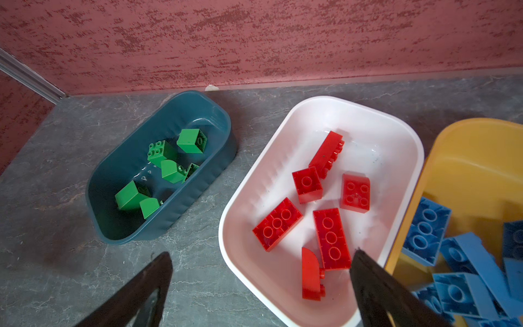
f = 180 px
If the mustard yellow tub at (471, 177) were pushed sideways toward the image's nearest edge, would it go left or right?
Answer: Right
If a curtain were drawn across the photo starting from the left edge, would the mustard yellow tub at (471, 177) be hidden before the centre is?
Answer: No
If this photo were flipped horizontally, which side would the white container at (382, 152) be on, left or right?
Answer: Left
